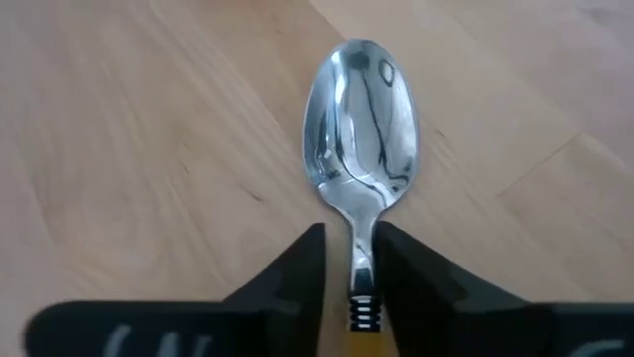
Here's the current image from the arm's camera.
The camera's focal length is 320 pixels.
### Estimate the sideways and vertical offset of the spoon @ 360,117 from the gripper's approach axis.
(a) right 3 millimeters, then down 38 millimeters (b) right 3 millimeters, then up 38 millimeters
(b) right 3 millimeters, then up 38 millimeters

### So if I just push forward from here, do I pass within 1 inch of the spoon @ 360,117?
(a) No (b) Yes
(a) No

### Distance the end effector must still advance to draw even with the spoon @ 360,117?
8 millimeters.

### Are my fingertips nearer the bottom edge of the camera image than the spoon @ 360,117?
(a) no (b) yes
(b) yes

